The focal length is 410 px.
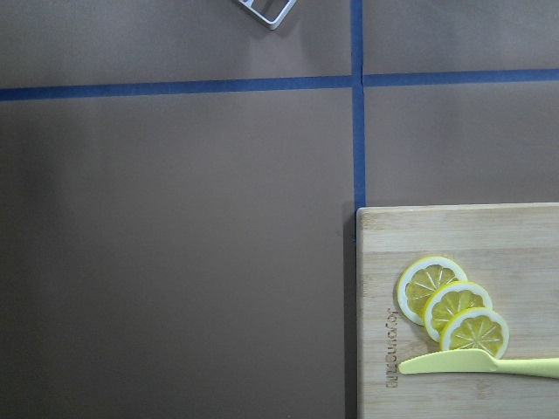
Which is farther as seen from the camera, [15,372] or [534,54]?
[15,372]

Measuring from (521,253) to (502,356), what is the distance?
0.09 m

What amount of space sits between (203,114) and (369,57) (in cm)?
14.6

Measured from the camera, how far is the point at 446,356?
1.100 feet

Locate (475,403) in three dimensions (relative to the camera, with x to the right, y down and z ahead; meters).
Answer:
(0.168, 0.165, 0.348)

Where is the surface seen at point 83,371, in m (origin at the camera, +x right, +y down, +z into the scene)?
(-0.174, 0.141, 0.358)

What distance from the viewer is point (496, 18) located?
13.15 inches

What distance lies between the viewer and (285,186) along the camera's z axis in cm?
34.5

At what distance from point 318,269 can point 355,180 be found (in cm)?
8.3

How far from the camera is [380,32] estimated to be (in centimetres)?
33.5

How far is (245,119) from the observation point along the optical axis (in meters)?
0.34

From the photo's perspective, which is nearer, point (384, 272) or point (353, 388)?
point (384, 272)

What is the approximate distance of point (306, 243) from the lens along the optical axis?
0.35 m

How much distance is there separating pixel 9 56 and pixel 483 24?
394mm

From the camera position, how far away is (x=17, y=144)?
34.1 cm

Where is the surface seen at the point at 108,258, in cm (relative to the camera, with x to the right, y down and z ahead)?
(-14.7, 4.0, 35.0)

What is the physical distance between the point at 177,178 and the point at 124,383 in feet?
0.62

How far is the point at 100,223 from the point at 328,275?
201 mm

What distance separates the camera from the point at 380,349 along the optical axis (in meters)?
0.34

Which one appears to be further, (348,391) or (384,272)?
(348,391)

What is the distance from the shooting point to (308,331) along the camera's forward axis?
35.6cm
